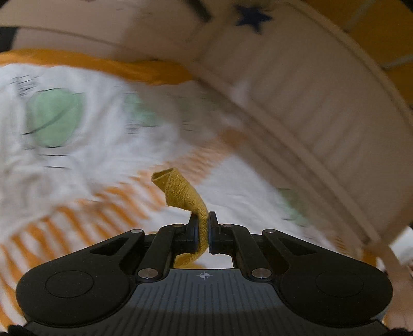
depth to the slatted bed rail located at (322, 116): 0.959 m
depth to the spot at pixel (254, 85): 1.031 m
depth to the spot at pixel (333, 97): 0.897 m
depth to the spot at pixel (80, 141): 0.313 m
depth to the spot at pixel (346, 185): 1.009 m
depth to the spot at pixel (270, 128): 1.051 m
